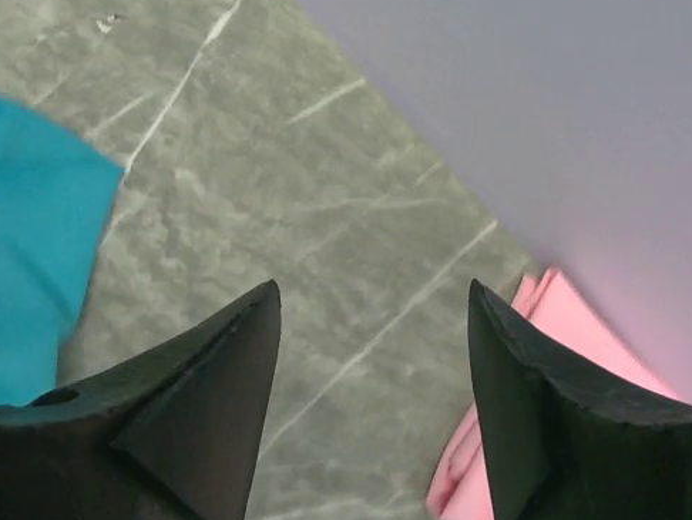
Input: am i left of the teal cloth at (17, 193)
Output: No
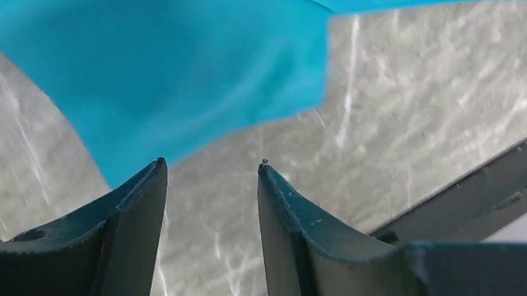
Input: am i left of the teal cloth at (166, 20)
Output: No
